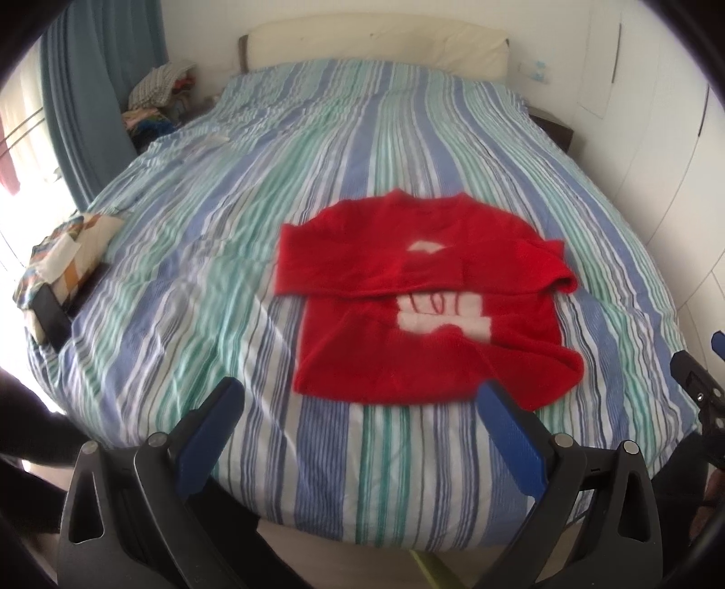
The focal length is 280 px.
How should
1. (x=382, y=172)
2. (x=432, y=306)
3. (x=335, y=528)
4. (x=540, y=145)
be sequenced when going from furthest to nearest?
(x=540, y=145), (x=382, y=172), (x=432, y=306), (x=335, y=528)

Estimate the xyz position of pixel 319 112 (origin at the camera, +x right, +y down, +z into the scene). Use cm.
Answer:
(-15.3, -73.1, 90.6)

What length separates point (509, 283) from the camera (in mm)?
353

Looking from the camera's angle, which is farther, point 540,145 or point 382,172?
point 540,145

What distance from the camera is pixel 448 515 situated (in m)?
0.198

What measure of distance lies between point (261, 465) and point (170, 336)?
0.213 meters

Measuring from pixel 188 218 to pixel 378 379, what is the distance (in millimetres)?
490

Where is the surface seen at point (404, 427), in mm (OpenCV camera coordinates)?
(46, 128, 256)

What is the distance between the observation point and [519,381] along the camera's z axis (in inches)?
10.04

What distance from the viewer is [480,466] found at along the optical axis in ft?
0.739

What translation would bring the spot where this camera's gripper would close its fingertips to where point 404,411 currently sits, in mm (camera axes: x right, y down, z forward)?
(47, 80, 137)

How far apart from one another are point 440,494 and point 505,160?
0.761m

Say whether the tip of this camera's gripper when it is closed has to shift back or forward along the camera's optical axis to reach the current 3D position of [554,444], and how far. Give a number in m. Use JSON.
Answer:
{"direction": "back", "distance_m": 0.069}

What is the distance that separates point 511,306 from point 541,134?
3.322 feet

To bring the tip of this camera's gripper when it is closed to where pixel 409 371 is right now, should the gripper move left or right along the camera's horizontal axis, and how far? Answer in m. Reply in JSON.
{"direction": "right", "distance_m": 0.053}

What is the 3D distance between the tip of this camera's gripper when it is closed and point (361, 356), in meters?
0.165

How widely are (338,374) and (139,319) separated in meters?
0.323

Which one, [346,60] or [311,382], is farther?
[346,60]

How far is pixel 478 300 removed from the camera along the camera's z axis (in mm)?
340

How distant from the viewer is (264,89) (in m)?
1.132

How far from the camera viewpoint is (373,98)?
1020mm

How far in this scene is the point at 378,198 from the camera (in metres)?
0.470

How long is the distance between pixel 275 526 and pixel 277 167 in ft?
2.197

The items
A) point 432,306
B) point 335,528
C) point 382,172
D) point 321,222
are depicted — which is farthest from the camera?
point 382,172

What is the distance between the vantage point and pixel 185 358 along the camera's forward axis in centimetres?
29.5

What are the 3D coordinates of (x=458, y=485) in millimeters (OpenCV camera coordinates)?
(97, 181, 215)

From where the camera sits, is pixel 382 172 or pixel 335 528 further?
pixel 382 172
